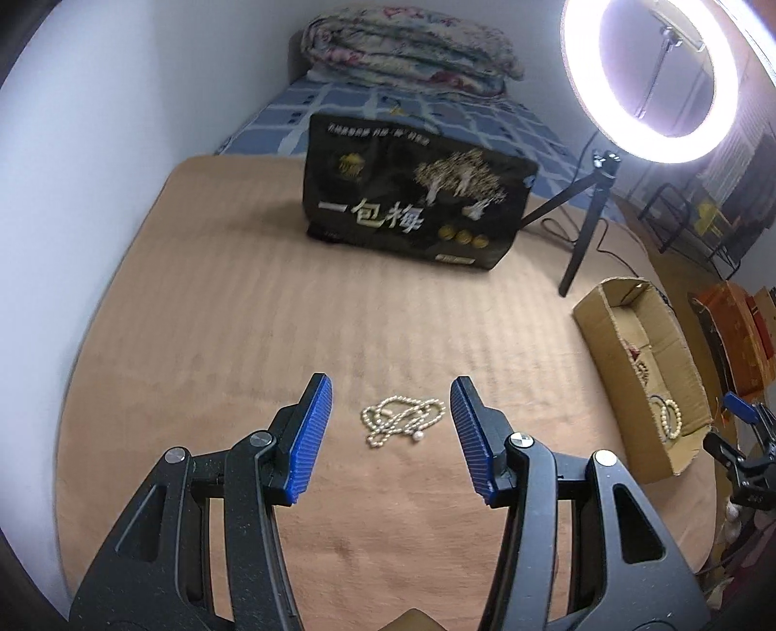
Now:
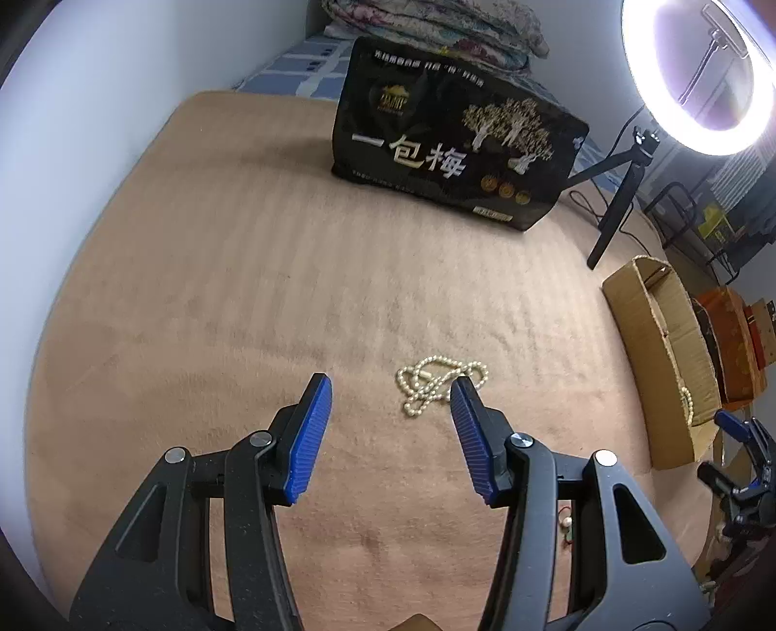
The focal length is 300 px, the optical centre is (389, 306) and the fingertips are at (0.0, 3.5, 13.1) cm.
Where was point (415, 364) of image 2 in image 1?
[377, 404]
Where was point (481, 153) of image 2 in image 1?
[436, 205]
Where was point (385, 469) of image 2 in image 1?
[353, 490]
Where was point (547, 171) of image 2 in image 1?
[502, 213]
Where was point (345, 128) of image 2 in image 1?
[312, 197]
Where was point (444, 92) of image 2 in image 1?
[394, 155]
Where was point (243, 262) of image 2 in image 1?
[234, 323]
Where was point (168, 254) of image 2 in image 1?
[172, 316]
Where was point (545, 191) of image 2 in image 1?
[502, 232]
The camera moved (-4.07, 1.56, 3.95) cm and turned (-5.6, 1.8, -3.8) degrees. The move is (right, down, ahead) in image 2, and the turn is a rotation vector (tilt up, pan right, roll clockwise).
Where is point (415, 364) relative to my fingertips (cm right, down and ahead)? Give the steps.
Match in image 1: (377, 404)
Lens distortion: small
With the camera's turn undone = (377, 404) rotated by (5.6, -1.8, 3.8) degrees = (363, 371)
Disparity in x = 363 - 415 = -52 px
Pixels from centre = 363 - 389 = -26 px
Depth = (focal length * move right - pixels from centre * move ahead) / disparity = (300 * (-4.07) - (-26) * 3.95) / (-52) = (-1221 - (-102.7)) / (-52) = -1118.3 / (-52) = 21.5 cm
Right of the camera = (x - centre x) * depth / focal length = (415 - 389) * 21.5 / 300 = 1.9 cm
Down from the camera = (y - centre y) * depth / focal length = (364 - 306) * 21.5 / 300 = 4.2 cm
Offset = (right, down, depth) - fingertips = (1.9, 4.2, 21.5) - (0.0, 3.5, 13.1) = (1.9, 0.7, 8.4) cm
Between the fingers? no
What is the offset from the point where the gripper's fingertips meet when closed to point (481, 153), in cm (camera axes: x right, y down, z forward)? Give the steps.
Match in image 1: (436, 205)
Lens distortion: too large to triangulate
Depth: about 25.1 cm
Right of the camera: about 8.8 cm
Down from the camera: about -14.7 cm
Offset = (right, down, depth) - fingertips = (8.8, -14.7, 25.1) - (0.0, 3.5, 13.1) = (8.8, -18.2, 12.0) cm
Between the fingers? no
